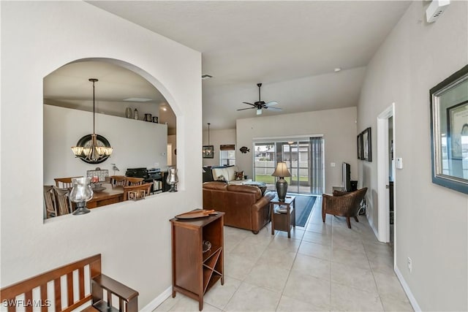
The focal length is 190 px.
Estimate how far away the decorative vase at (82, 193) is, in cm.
145.1
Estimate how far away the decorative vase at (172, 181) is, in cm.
219.9
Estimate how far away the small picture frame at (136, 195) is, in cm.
194.4
